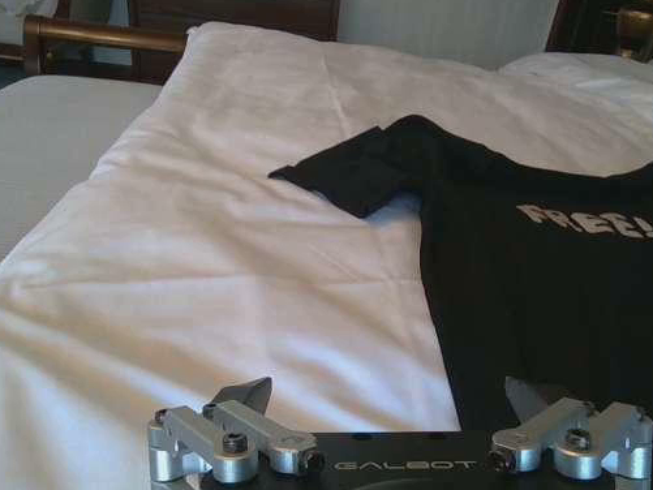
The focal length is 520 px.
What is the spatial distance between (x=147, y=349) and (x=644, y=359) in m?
0.346

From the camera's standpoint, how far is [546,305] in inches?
15.79

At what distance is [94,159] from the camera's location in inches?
40.74

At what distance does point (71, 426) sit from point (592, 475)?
24.3 centimetres

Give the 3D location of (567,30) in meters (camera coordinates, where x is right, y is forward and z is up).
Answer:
(1.640, 3.447, 1.460)

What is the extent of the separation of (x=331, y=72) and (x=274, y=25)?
82.70 inches

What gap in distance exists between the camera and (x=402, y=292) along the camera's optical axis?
0.392 m

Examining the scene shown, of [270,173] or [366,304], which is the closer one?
[366,304]

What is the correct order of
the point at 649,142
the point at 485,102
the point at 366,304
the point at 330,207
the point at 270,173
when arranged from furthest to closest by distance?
the point at 485,102
the point at 649,142
the point at 270,173
the point at 330,207
the point at 366,304

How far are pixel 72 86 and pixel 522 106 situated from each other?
3.891 feet

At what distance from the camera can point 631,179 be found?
0.656 metres

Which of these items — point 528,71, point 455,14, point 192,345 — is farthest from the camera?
point 455,14

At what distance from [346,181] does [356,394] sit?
292 mm

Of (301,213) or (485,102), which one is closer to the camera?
(301,213)

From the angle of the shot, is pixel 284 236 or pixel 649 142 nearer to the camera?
pixel 284 236

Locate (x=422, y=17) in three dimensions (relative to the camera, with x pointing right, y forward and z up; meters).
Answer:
(0.651, 3.486, 1.528)

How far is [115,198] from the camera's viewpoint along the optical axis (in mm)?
483

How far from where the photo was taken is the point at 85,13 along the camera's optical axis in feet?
9.308

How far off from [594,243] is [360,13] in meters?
3.297

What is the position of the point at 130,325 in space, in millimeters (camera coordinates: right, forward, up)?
(-126, 339, -52)

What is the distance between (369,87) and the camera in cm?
104.3

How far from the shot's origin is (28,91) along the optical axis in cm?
138.6

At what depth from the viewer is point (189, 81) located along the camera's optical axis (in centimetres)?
97.7
